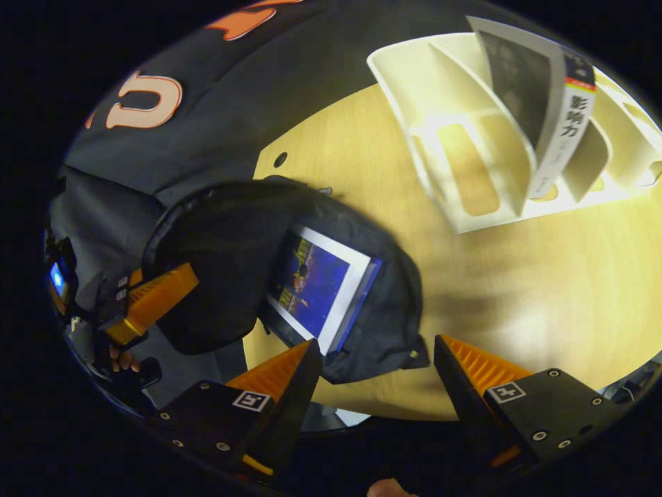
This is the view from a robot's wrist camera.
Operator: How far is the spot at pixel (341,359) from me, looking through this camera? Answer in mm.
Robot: 296 mm
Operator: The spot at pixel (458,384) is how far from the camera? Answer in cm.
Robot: 7.6 cm
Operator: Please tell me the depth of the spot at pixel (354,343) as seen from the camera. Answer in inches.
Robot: 11.5 in
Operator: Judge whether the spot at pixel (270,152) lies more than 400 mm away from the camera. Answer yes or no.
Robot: Yes
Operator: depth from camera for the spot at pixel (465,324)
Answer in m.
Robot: 0.203 m
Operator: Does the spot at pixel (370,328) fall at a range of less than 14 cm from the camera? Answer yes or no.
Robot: No
